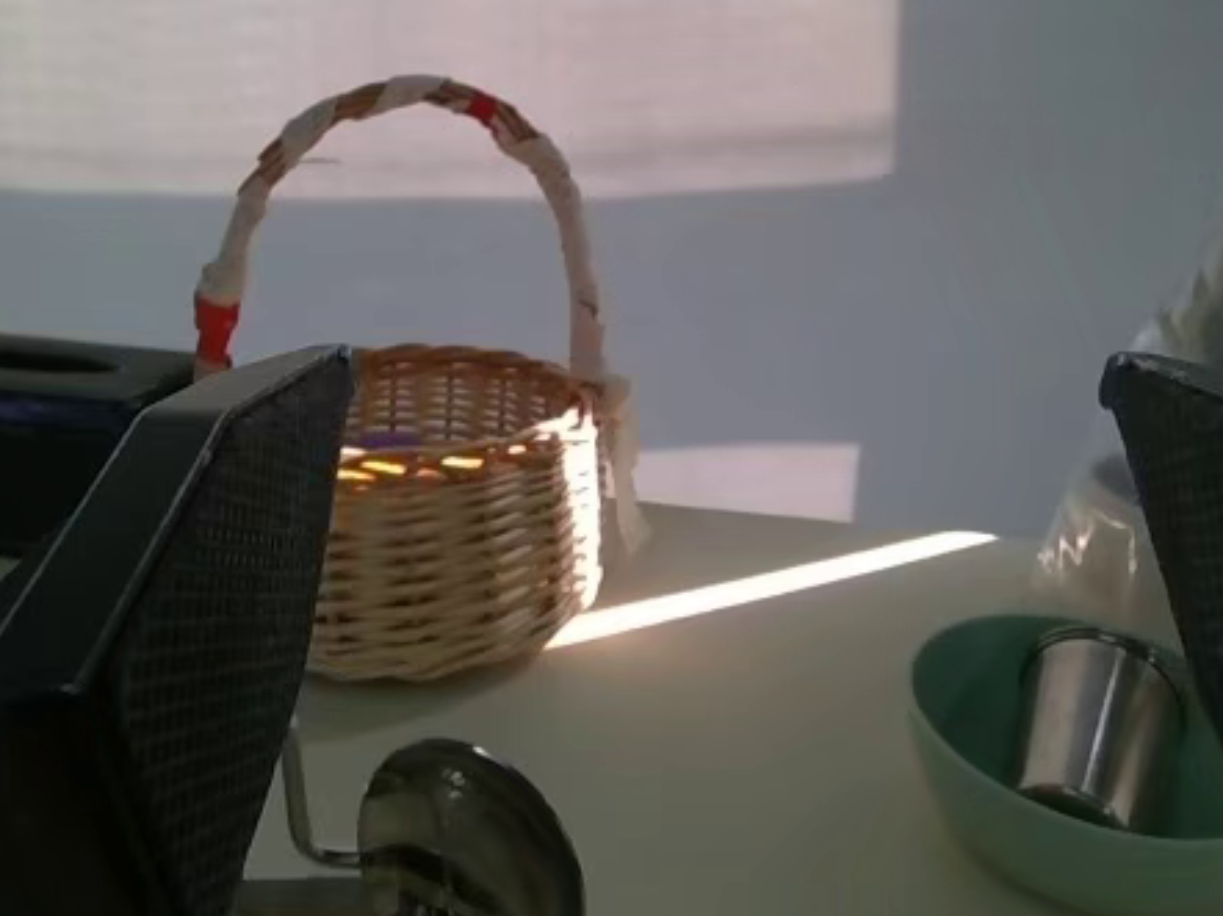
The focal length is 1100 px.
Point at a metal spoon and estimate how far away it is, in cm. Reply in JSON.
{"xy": [471, 862], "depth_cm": 16.7}
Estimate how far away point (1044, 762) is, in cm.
38.0
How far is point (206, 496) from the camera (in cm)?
7.1
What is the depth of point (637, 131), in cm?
80.4
